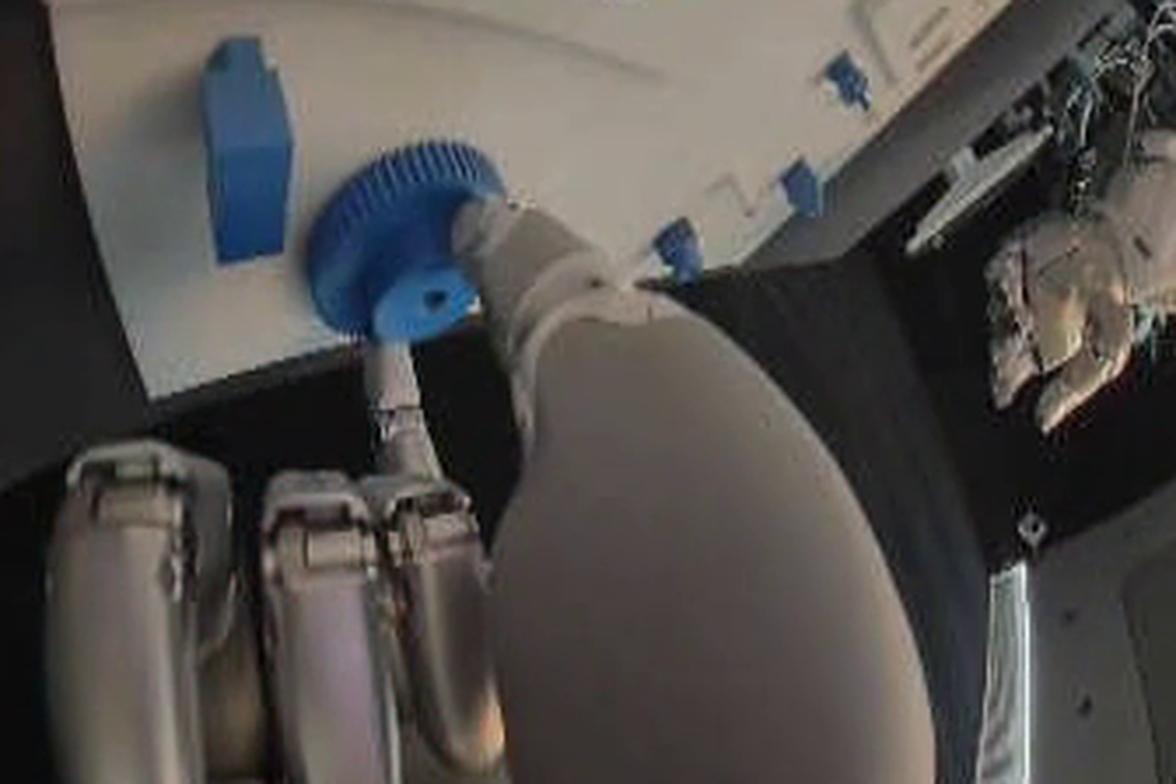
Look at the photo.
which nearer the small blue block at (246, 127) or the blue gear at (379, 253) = the small blue block
